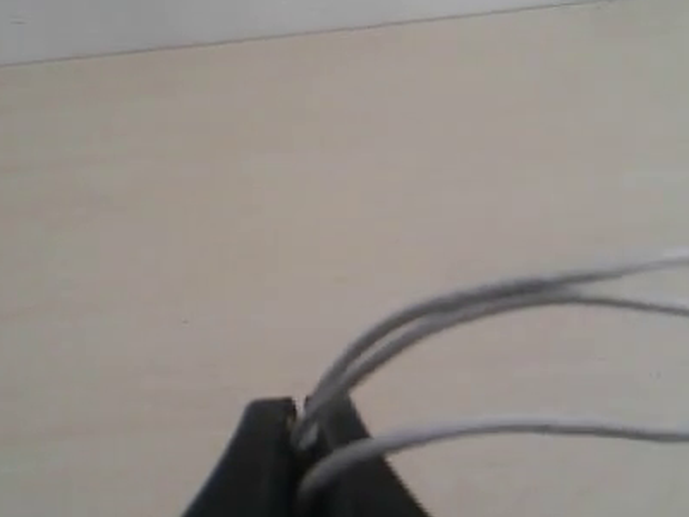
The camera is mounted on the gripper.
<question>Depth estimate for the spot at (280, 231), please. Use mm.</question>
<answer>494 mm.</answer>
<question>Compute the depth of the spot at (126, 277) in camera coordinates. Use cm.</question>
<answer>47.3 cm.</answer>
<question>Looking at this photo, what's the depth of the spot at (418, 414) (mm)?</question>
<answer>424 mm.</answer>
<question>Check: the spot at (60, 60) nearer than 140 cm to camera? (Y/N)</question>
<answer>Y.</answer>
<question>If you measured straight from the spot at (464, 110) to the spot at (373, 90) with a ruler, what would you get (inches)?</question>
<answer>2.4 in.</answer>
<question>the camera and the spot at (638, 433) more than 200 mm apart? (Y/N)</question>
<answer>Y.</answer>
